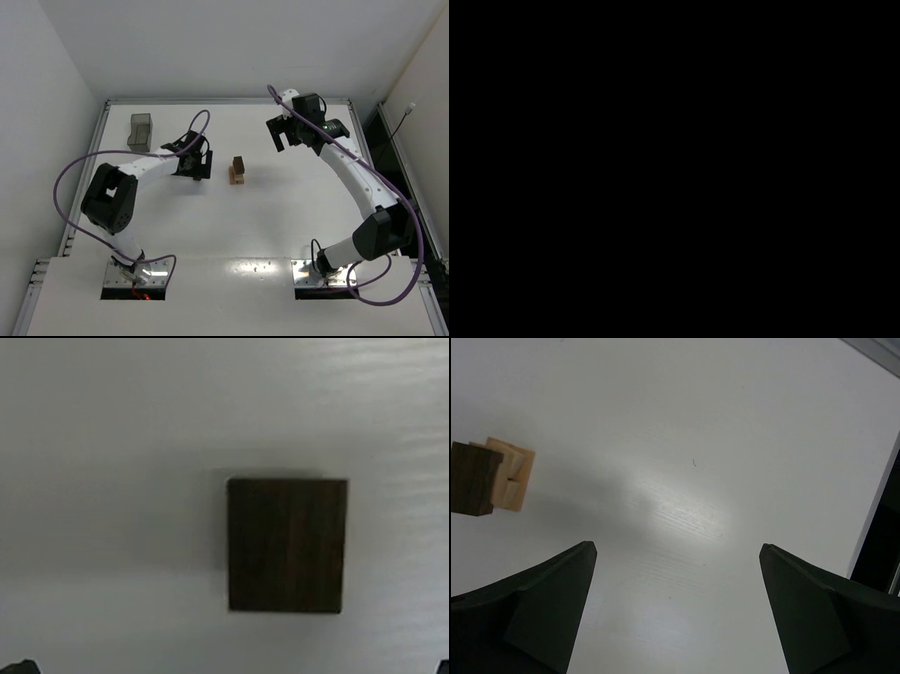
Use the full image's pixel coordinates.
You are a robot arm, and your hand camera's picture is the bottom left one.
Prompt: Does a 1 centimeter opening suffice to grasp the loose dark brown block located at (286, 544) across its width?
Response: No

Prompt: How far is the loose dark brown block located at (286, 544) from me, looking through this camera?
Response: The depth is 17.1 centimeters.

